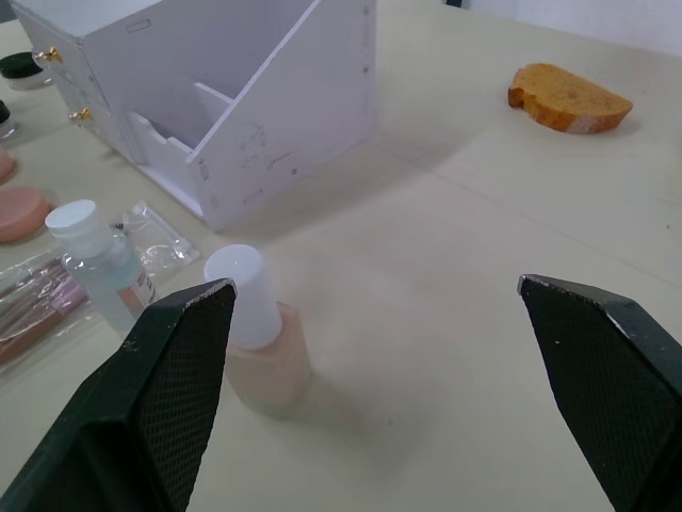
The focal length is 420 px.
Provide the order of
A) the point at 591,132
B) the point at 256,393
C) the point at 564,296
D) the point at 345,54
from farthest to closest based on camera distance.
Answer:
the point at 591,132
the point at 345,54
the point at 256,393
the point at 564,296

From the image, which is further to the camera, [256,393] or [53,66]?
[53,66]

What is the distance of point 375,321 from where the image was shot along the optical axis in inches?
10.34

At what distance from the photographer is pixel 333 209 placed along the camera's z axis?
34.2 cm

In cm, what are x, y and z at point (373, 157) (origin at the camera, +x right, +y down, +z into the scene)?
(2.7, -8.6, 39.0)

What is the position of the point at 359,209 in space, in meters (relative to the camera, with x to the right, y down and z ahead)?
(0.013, -0.033, 0.340)

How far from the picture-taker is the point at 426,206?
0.338m

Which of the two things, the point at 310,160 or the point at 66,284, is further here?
the point at 310,160

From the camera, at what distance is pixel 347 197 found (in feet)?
1.150

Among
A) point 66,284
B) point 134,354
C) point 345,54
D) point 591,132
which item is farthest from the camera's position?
point 591,132

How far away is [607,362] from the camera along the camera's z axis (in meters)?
0.070

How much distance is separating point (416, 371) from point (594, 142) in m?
0.295

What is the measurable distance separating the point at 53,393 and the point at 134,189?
0.188 meters

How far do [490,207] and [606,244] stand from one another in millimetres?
85

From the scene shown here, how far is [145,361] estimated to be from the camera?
0.062 m

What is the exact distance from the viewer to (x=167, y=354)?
0.064 meters

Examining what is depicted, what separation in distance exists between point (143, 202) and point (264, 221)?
0.364 feet

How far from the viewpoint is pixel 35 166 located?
0.401 meters

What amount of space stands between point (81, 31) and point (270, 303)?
271 millimetres

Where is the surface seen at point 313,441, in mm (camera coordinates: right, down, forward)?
(-15, 98, 215)

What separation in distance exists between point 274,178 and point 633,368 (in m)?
0.312

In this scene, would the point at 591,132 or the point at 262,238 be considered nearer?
the point at 262,238

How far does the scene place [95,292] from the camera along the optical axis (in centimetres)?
21.4
